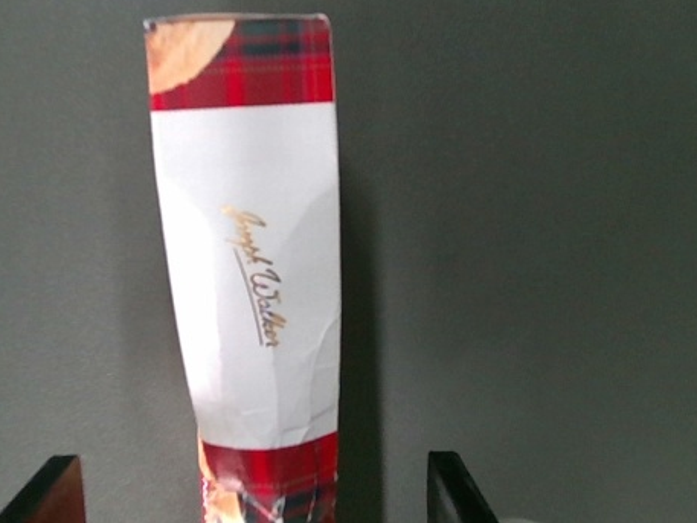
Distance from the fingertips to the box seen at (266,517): 4 centimetres.
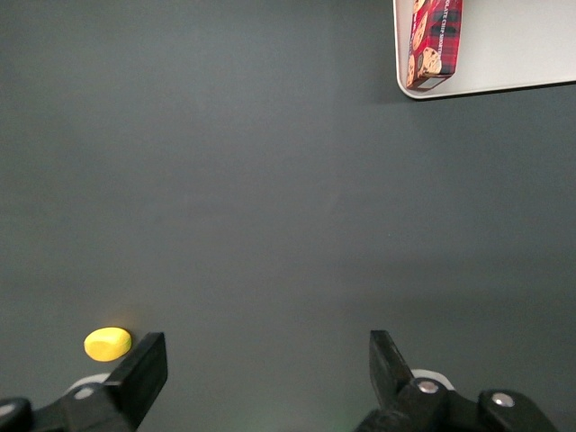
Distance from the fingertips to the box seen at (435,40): 43 centimetres.
